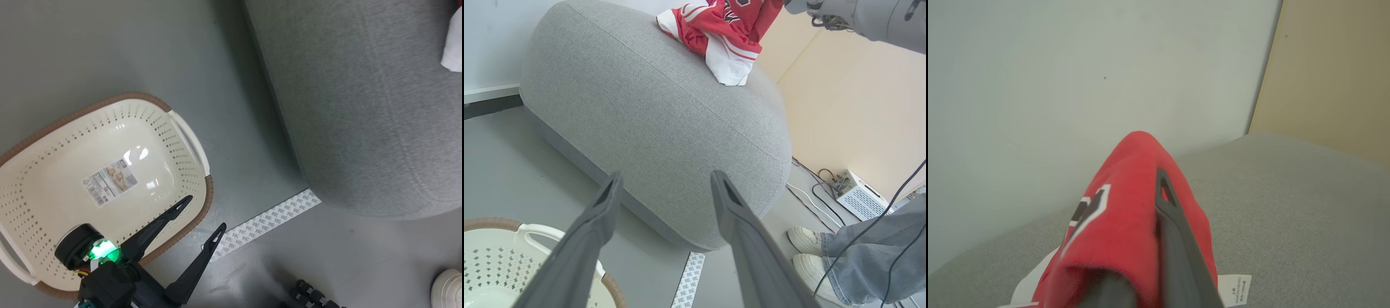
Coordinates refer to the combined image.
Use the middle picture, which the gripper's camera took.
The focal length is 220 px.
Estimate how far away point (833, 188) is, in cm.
133.0
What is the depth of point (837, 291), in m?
0.605
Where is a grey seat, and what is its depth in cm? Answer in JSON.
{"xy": [655, 113], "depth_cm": 35.2}
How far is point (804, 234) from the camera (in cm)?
74.2
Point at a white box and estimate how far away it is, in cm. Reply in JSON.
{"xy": [859, 195], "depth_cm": 119.2}
